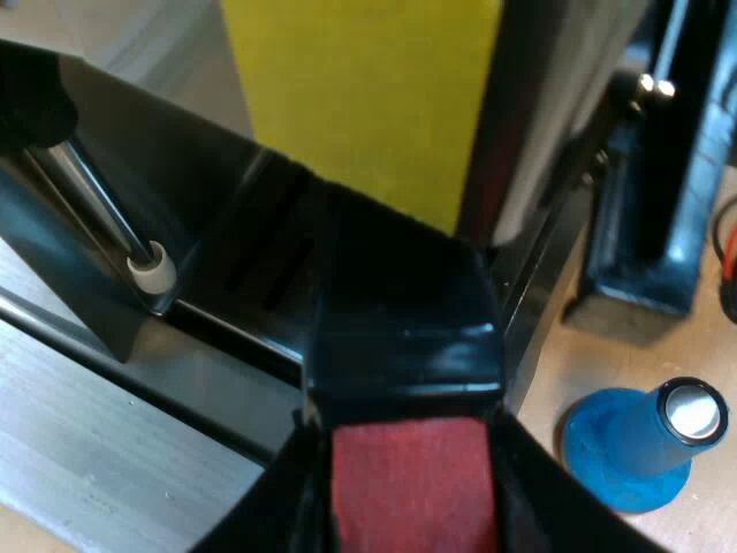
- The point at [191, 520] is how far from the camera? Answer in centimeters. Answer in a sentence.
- The camera is separated from the point at [191, 520] by 23.1 centimeters.
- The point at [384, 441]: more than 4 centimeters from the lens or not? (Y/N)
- Y
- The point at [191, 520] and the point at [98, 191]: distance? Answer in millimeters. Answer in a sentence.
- The actual distance between the point at [191, 520] and the point at [98, 191] is close to 112 millimeters.
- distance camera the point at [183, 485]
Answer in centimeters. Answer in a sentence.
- From the viewpoint of this photo, the point at [183, 485] is 23.5 centimeters away.
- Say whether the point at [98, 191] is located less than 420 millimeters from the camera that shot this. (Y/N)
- Y
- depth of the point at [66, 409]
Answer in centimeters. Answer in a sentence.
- The z-distance from the camera to the point at [66, 409] is 24.5 centimeters.
